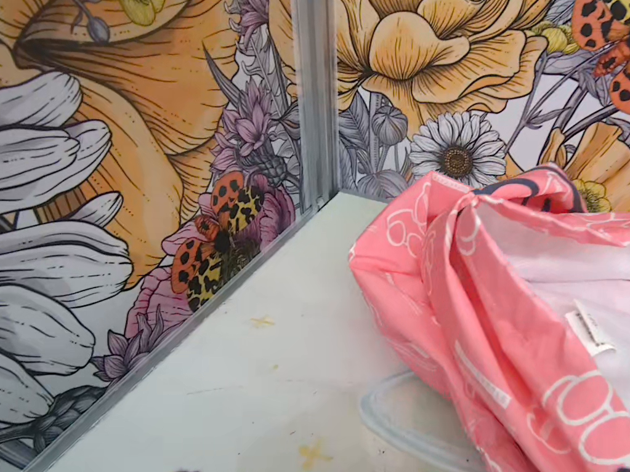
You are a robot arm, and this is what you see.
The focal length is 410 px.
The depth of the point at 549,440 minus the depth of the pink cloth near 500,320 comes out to -0.024m.
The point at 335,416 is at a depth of 0.307m.
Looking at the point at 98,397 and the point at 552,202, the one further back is the point at 98,397.
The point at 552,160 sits 0.460m from the camera.
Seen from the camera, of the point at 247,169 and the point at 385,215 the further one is the point at 247,169.
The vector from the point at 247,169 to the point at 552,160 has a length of 0.362m.
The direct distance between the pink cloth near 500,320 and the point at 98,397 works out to 0.363m.
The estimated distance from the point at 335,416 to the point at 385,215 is 0.147m.
